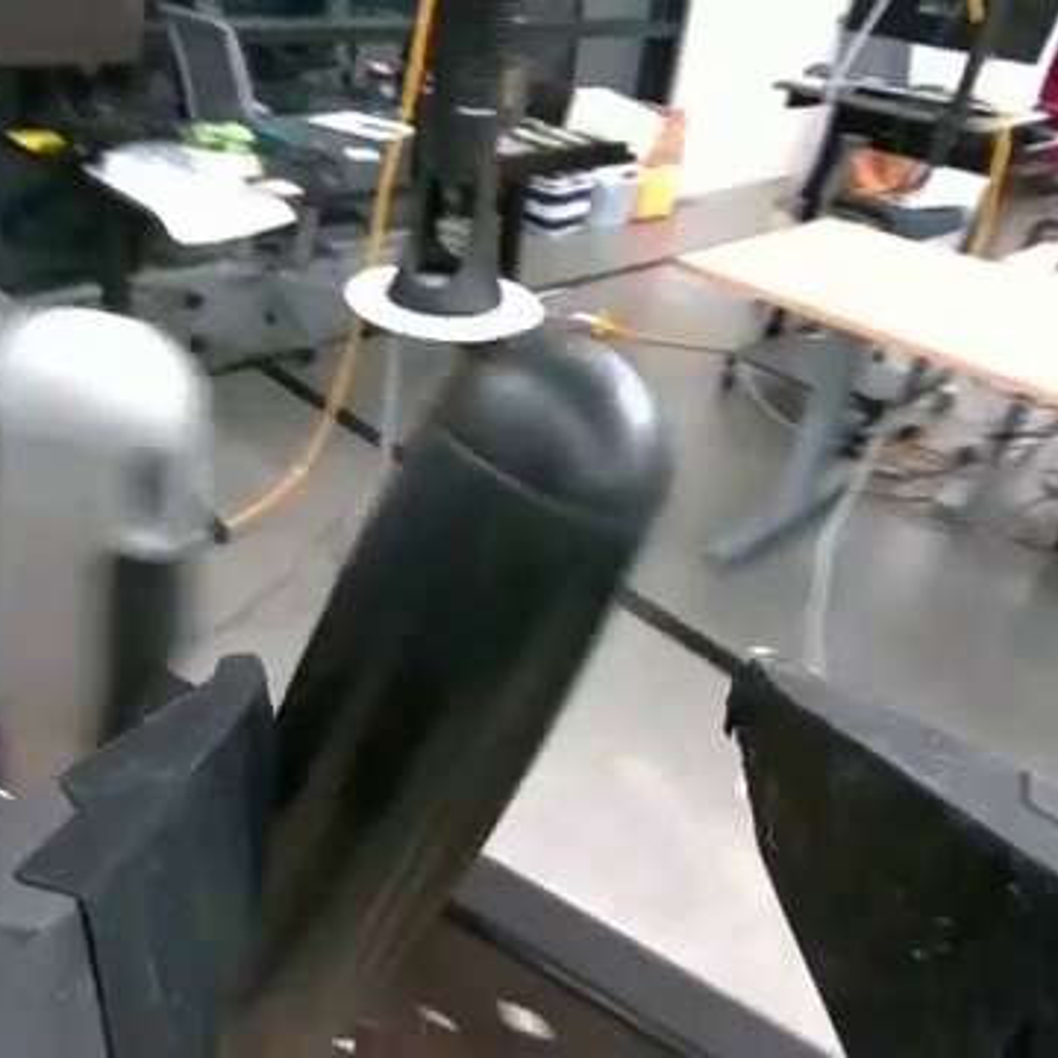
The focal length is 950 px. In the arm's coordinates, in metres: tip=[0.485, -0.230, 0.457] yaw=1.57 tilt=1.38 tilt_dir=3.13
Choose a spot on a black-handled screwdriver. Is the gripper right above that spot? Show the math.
Black-handled screwdriver: pixel (462, 636)
Going straight down, the gripper lands at: (512, 693)
Gap right in the image: about -0.008 m
Gap up in the image: about -0.016 m (measured in the arm's xy plane; from this camera angle, the point appears above the landing spot)
Image right, in the arm's axes = (cos(yaw), sin(yaw)) = (cos(1.57), sin(1.57)) = (0.001, 1.000)
Image up, in the arm's axes = (-sin(yaw), cos(yaw)) = (-1.000, 0.001)
Move = gap right * image right + gap up * image up = -0.008 * (0.001, 1.000) + (-0.016) * (-1.000, 0.001) = (0.016, -0.008) m
Goal = tip + move = (0.485, -0.230) + (0.016, -0.008) = (0.501, -0.238) m
Distance to move = sqrt(0.016^2 + (-0.008)^2) = 0.018 m
Lined up (within 0.02 m)? 0.018 < 0.02, so yes
